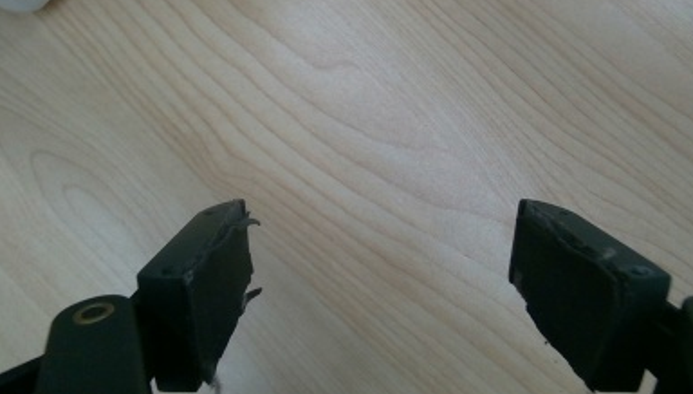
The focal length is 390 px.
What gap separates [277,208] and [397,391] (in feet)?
0.31

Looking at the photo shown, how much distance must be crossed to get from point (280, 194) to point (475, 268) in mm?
90

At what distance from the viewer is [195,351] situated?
0.227 feet

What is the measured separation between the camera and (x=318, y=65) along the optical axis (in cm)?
17.3

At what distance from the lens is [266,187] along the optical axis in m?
0.17

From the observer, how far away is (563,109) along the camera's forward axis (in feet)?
0.55

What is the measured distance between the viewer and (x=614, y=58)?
0.554 ft

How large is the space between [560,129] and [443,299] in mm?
89

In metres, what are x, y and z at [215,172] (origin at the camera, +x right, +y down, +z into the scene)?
(-0.057, -0.011, 0.173)

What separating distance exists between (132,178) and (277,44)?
0.286ft

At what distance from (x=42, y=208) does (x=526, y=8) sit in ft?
0.76

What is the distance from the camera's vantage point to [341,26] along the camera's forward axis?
0.570 feet

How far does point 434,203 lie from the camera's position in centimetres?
16.9

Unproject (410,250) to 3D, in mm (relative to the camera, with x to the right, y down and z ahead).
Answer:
(28, 23, 169)

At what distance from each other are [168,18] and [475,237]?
16.7 cm

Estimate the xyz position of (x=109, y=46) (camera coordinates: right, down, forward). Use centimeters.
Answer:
(-10.7, -6.8, 17.7)

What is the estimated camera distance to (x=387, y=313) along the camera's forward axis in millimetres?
168

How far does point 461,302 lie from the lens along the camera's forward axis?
0.17m
